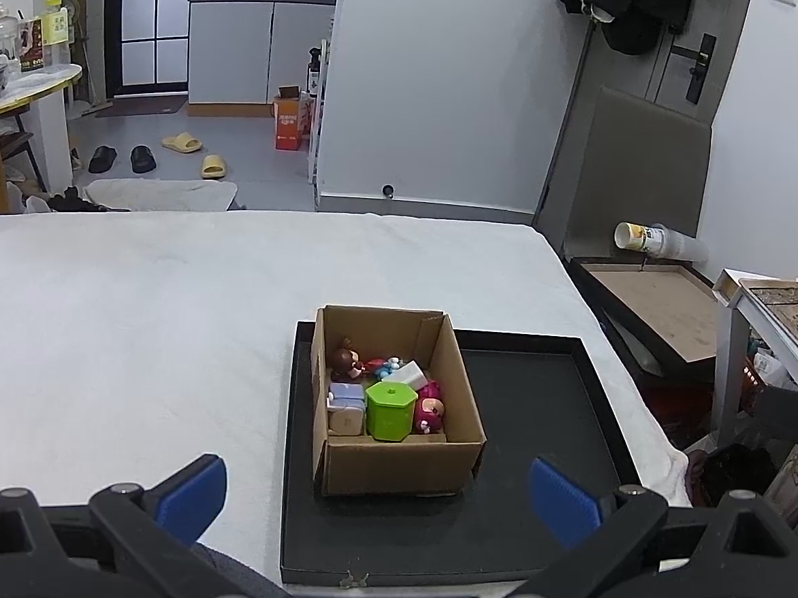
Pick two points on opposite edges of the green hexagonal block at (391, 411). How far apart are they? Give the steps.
Physical size: about 4.8 cm
Edges: (366, 410), (413, 413)
Apparent size = sqrt((413 - 366)^2 + (413 - 410)^2) = 47 px
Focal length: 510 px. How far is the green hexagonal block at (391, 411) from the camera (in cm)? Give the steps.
Distance = focal length * physical size / apparent size = 510 * 4.8 / 47 = 52.1 cm
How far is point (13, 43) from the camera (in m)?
0.87
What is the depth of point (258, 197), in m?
1.90
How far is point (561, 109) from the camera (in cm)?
168.5
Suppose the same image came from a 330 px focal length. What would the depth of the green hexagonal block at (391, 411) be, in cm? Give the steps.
Distance = focal length * physical size / apparent size = 330 * 4.8 / 47 = 33.7 cm
